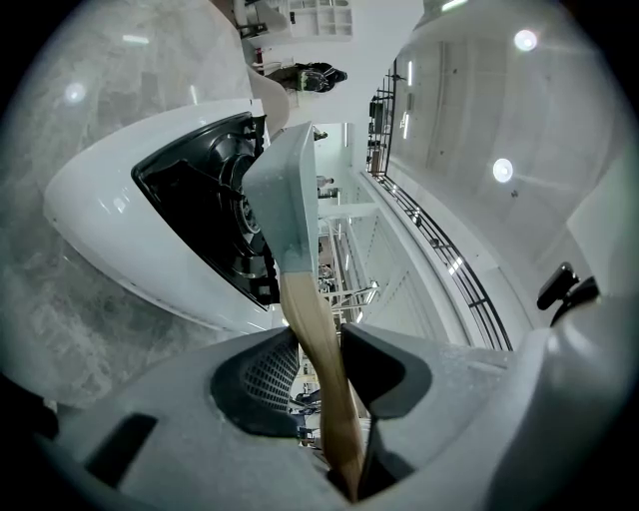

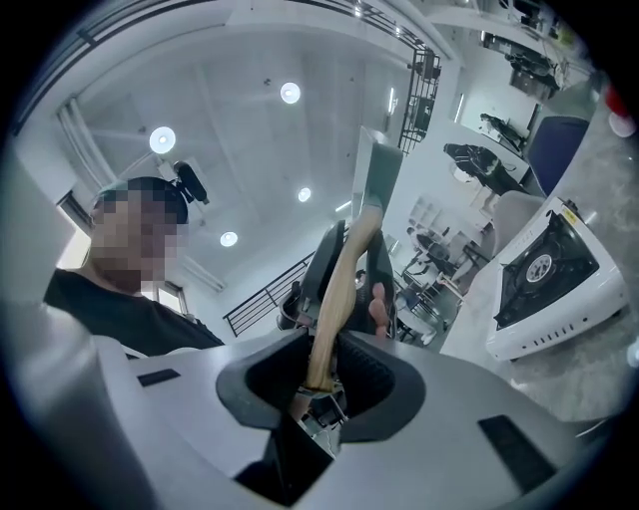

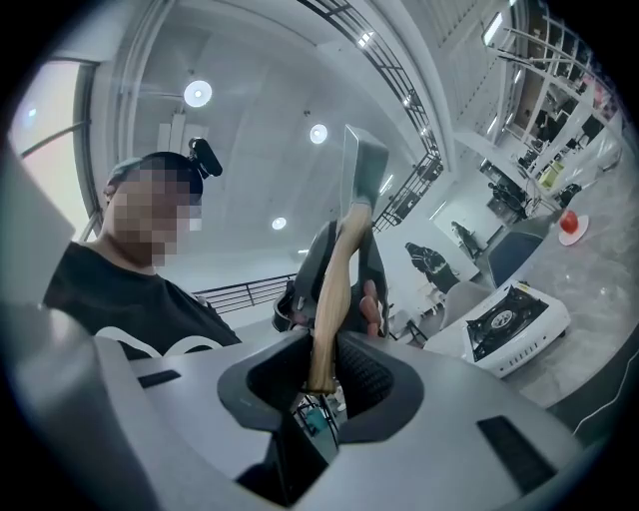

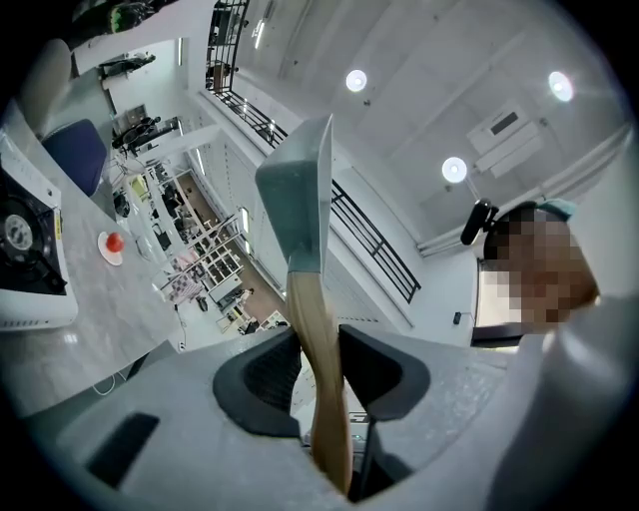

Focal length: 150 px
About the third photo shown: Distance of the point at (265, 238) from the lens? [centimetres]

591cm.

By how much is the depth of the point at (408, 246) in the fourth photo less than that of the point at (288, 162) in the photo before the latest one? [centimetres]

92cm.

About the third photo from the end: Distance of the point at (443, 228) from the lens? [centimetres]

334cm.

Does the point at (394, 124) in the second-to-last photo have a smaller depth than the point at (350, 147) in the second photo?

Yes.

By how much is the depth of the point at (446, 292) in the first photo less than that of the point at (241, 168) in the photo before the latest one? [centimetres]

206cm.

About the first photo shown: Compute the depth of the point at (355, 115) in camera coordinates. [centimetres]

272cm.

